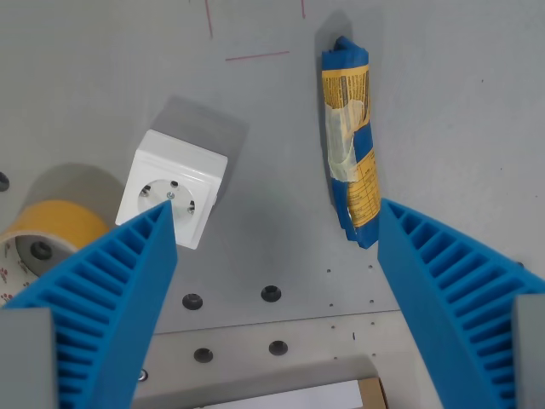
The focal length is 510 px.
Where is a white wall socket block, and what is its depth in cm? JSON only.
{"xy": [173, 187], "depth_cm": 37.3}
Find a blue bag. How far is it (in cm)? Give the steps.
Position in the image: (351, 141)
Edges: (342, 36), (359, 245)
Span in the image = √((359 - 342)² + (245 - 36)²) = 210 px
True span ≈ 15.5 cm
Depth = focal length × true span / span in the image = 510 × 15.5 / 210 = 37.6 cm
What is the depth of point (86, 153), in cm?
39.8
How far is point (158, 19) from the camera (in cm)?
35.7
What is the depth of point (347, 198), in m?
0.38
